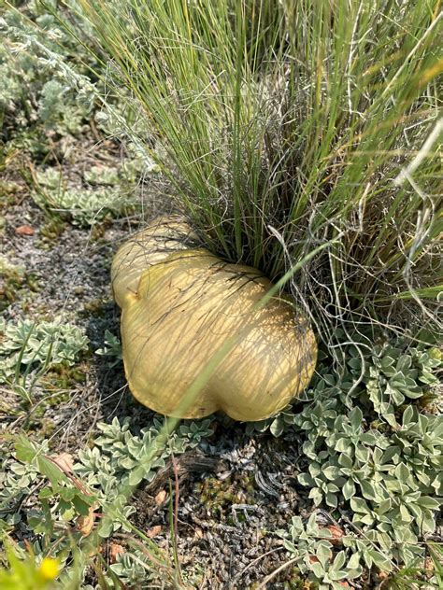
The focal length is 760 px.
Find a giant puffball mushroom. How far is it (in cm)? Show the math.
Position in the image: (207, 329)
Opposite edges: (122, 306), (311, 375)
Size in pixels = √((311 − 122)² + (375 − 306)²) = 201 px
Actual size ≈ 13.5 cm
Depth = focal length × actual size ÷ size in pixels = 760 × 13.5 ÷ 201 = 51.0 cm
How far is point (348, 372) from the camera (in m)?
0.546
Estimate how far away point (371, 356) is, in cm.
54.3
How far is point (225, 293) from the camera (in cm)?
51.2
